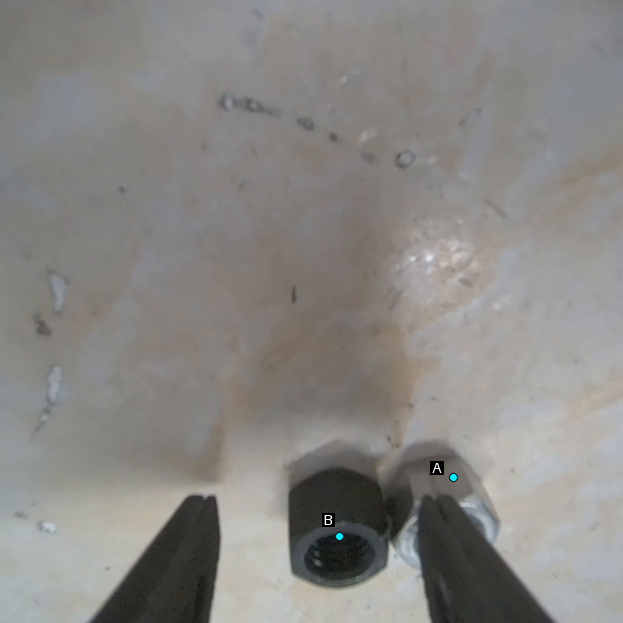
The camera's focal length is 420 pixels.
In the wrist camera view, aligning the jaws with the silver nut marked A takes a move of 3 centimeters right and 0 centimeters up.
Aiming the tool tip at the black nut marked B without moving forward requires 1 centimeter right and 1 centimeter down.
